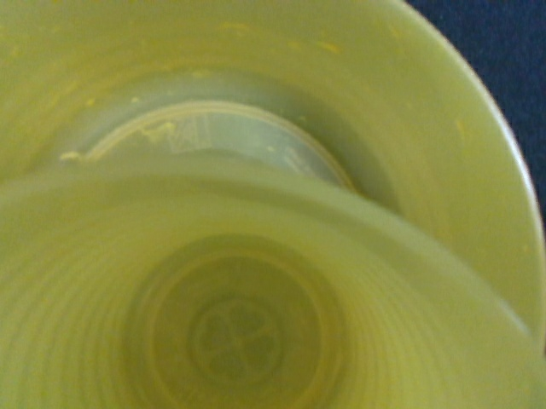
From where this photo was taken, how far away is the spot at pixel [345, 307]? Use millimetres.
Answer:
125 millimetres, roughly.
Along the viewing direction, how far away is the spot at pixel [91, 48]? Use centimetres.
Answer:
About 10.8 centimetres.
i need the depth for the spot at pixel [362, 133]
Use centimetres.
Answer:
Estimated at 11.8 centimetres.
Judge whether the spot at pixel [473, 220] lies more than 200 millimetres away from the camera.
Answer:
No
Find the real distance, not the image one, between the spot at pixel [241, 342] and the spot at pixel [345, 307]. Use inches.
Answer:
1.1 inches
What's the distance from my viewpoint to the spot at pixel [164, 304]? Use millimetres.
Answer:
129 millimetres, roughly.
